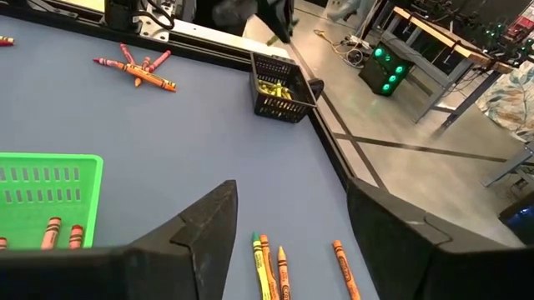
Input: In the camera image, which side of the orange crayon at (x=338, y=248) is the gripper on: left or right?
Output: Left.
Input: Which way across the photo must the yellow-green crayon at (x=256, y=244) be dragged so that it reaches the green tray at (x=48, y=182)? Answer right or left.
Output: Left.
Input: To get the orange crayon at (x=338, y=248) to the green tray at (x=48, y=182), which way does it have to go in the frame: down or up?
Output: Up.
Input: If the gripper were moved 7 centimeters forward, would its fingertips pass beyond the green tray at (x=48, y=182)?
Output: No.
Input: If the robot picked up the yellow-green crayon at (x=256, y=244), which way would it have to carry it in the image to reach the green tray at (x=48, y=182), down or up?
Output: Up.
